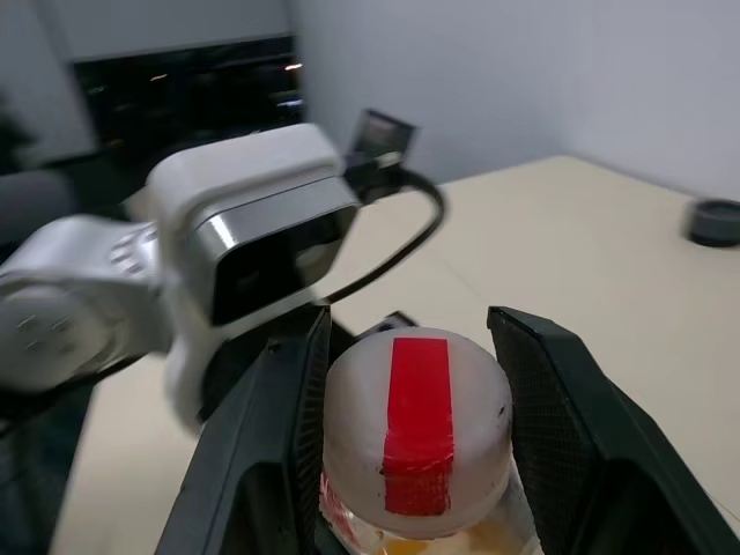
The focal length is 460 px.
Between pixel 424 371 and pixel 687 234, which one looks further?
pixel 687 234

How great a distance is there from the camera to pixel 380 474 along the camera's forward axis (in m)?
0.075

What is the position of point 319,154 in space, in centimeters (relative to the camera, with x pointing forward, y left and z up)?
(11.7, 1.1, 3.2)

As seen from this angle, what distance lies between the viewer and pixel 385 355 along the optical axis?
9.0 centimetres

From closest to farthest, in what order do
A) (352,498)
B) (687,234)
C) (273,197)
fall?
(352,498) → (273,197) → (687,234)

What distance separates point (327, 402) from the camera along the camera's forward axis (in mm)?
86

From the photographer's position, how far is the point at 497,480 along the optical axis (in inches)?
3.20

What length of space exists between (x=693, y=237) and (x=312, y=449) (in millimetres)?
631

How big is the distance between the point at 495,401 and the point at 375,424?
0.022 m

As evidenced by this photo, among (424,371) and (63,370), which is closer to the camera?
(424,371)

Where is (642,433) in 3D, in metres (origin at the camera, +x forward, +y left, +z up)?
(0.062, -0.038, -0.021)

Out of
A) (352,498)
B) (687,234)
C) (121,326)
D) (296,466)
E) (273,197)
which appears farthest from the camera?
(687,234)

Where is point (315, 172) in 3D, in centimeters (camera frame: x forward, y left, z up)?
(11.7, 1.2, 2.7)

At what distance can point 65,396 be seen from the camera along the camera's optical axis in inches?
8.69

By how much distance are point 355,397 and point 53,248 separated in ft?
0.546

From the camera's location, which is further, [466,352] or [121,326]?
[121,326]

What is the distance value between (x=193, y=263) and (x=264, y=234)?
0.072 ft

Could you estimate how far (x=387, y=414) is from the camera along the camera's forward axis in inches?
3.12

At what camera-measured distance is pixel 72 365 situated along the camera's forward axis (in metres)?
0.197

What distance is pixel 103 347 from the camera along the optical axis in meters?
0.196

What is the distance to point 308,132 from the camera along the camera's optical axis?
0.399 feet

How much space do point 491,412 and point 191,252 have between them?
0.253 ft

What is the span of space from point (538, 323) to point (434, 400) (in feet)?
0.083
